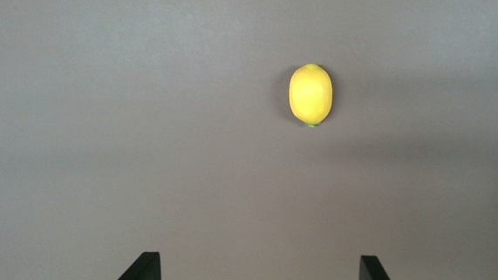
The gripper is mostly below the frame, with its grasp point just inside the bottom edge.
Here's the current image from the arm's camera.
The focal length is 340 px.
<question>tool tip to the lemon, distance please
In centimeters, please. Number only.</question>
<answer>33.3</answer>
